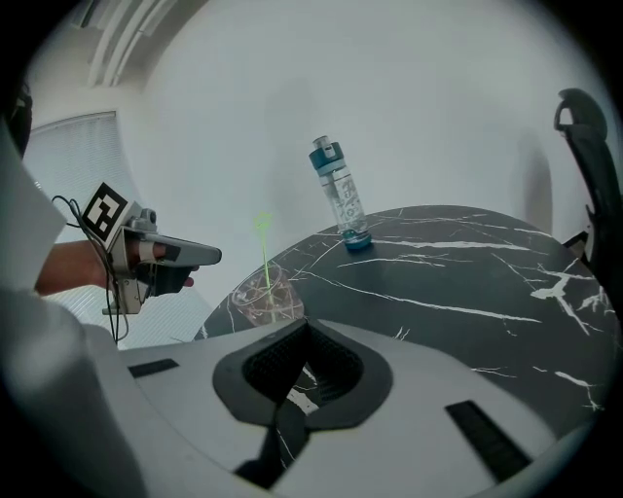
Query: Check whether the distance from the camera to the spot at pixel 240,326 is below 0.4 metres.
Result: yes
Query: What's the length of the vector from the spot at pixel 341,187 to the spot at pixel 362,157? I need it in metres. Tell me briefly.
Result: About 0.354 metres, straight-line.
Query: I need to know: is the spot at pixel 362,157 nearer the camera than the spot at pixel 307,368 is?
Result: no
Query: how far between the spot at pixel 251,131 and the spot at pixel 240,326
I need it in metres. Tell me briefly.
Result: Looks like 0.770 metres.
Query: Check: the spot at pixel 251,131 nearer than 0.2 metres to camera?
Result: no
